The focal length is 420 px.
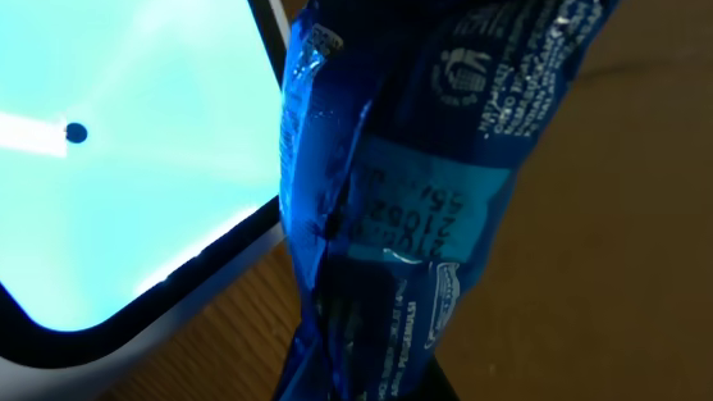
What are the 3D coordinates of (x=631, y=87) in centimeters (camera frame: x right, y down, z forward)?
(10.9, -4.4, 15.8)

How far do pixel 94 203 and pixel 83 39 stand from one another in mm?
29

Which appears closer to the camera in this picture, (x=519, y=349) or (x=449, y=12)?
(x=449, y=12)

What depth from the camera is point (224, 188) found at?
0.319 ft

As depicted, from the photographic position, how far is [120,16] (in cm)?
7.9

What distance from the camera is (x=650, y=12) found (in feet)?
0.470

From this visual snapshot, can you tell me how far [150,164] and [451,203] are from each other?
60 millimetres

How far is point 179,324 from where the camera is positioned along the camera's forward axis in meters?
0.089

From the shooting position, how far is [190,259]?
3.58 inches

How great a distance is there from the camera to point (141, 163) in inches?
3.26

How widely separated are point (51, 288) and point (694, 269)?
0.249 meters

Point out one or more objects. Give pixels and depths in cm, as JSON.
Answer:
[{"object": "blue packet", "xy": [406, 212], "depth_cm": 6.2}, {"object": "scanner", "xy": [81, 149], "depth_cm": 7.5}]

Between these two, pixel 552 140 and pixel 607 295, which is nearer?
pixel 552 140

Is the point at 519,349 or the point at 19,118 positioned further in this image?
the point at 519,349

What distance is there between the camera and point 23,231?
0.224 feet

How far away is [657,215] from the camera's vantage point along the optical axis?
18.4 cm

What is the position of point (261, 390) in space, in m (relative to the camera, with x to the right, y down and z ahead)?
(-0.048, 0.097, 0.215)
